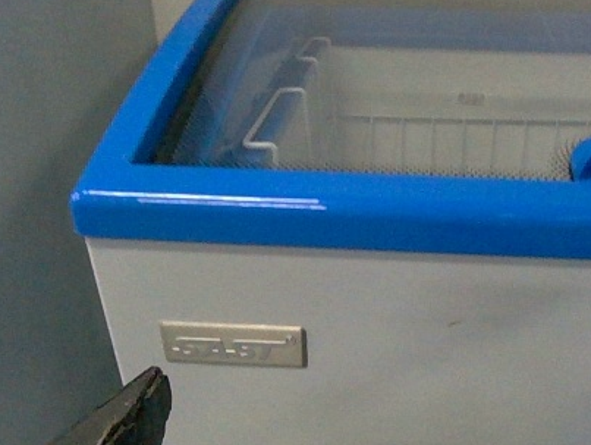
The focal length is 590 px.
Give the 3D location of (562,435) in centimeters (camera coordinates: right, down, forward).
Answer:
(13.7, 10.9, 28.2)

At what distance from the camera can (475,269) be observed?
247 millimetres

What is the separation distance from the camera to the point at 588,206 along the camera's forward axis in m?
0.233

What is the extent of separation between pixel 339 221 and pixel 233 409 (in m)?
0.126

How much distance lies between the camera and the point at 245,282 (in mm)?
268

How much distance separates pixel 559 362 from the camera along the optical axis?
263 mm

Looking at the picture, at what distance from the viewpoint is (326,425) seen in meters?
0.298

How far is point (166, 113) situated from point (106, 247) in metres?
0.086

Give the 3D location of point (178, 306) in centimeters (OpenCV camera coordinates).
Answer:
(-5.5, 4.0, 28.0)

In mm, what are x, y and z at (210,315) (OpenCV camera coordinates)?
(-40, 44, 279)

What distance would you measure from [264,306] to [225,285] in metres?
0.020

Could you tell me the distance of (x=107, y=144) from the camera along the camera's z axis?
0.291 meters

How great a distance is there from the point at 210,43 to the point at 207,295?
21.4cm

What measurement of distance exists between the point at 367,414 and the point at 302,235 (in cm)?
10.7

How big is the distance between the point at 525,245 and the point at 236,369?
0.150 m

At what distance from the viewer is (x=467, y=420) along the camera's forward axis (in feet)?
0.936

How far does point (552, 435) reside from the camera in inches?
11.14

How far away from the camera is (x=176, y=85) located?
0.346 meters
